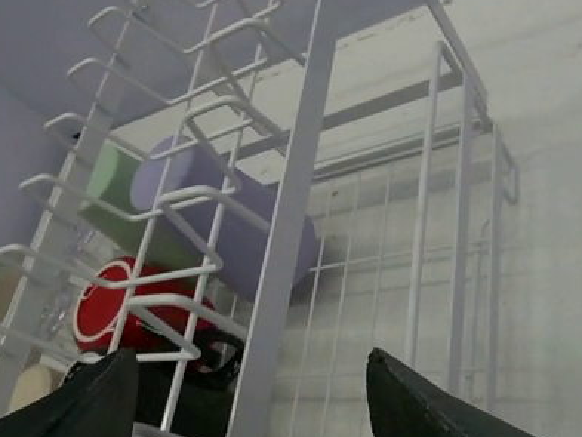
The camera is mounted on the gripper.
point column 504, row 377/point column 538, row 97 closer to camera:
point column 504, row 377
point column 459, row 411/point column 188, row 377 closer to camera:
point column 459, row 411
distance camera to point column 394, row 177 (cm):
50.3
direct distance point column 394, row 177–point column 538, row 97 (cm):
12.2
